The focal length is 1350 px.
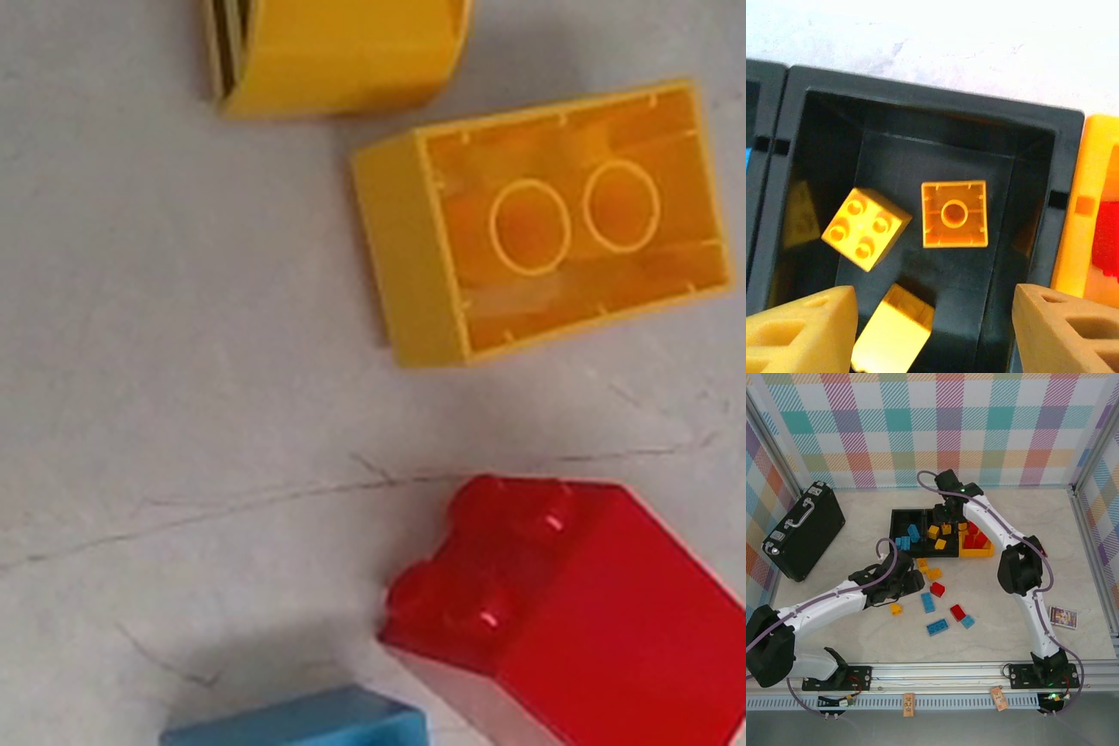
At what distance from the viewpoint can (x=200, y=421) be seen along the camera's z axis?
18.6cm

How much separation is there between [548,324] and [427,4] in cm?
4.6

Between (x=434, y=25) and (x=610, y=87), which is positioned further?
(x=610, y=87)

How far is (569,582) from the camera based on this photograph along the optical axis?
0.18 meters

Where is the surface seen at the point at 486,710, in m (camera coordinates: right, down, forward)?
(0.016, 0.047, 0.187)

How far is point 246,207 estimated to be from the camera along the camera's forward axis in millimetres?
191

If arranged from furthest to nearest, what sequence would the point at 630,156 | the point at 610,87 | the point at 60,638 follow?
1. the point at 610,87
2. the point at 630,156
3. the point at 60,638

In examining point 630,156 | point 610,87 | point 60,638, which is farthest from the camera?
point 610,87

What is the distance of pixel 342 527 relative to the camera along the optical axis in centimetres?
19.6

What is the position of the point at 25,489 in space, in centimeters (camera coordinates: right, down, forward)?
(-4.6, 1.5, 17.4)

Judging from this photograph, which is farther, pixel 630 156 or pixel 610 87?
pixel 610 87

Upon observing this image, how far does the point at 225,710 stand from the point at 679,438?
89 millimetres

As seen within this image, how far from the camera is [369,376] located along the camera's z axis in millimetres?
199

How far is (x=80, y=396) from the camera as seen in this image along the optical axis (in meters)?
0.18

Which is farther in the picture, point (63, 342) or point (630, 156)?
point (630, 156)

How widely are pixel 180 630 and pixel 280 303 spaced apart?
0.157 ft

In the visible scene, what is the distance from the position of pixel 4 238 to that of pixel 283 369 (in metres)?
0.04

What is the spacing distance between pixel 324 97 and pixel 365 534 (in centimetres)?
6.3

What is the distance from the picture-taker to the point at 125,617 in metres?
0.18

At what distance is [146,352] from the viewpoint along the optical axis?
0.18 metres

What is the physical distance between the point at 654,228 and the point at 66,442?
0.09 meters

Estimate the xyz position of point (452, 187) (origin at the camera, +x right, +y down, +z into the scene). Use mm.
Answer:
(10, -25, 186)

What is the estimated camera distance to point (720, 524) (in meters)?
0.23
